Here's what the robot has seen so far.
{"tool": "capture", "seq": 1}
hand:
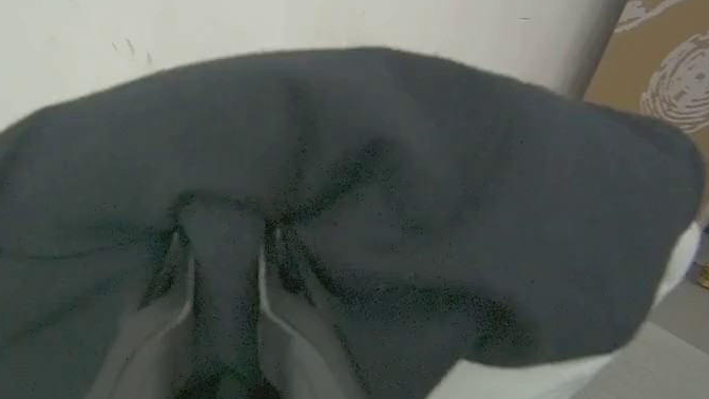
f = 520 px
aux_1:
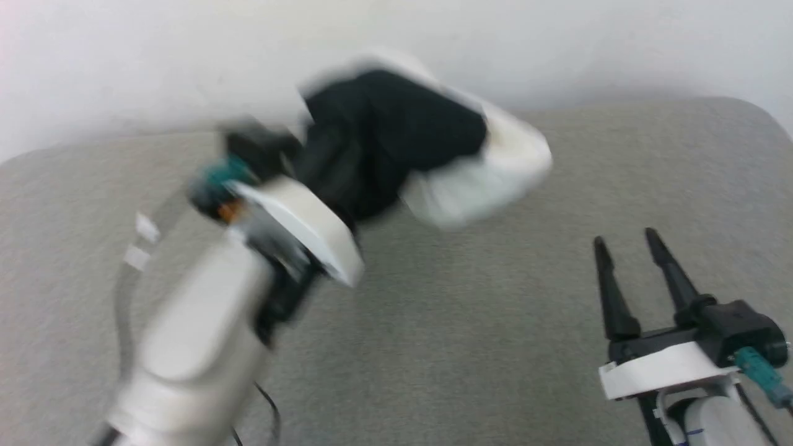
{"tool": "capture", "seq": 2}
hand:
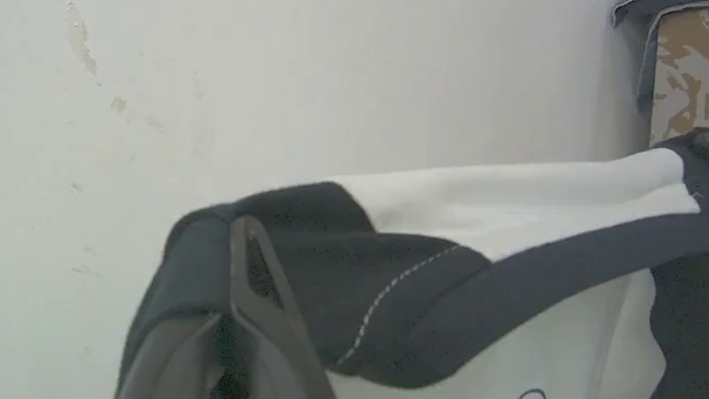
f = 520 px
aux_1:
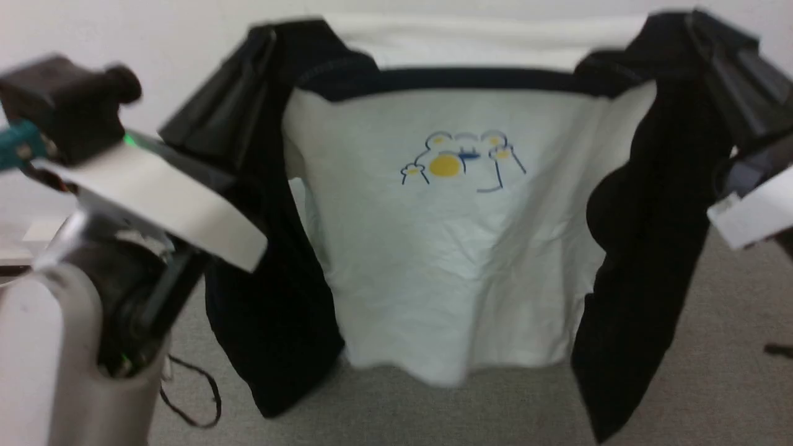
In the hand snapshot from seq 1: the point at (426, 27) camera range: 66.1 centimeters.
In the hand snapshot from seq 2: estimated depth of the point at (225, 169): 57.7 centimeters.
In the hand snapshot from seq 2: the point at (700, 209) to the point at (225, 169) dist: 45.9 centimeters.
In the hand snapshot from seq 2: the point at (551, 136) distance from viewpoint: 92.3 centimeters.
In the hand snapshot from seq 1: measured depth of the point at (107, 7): 36.3 centimeters.
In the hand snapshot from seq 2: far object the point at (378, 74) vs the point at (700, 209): The point at (378, 74).
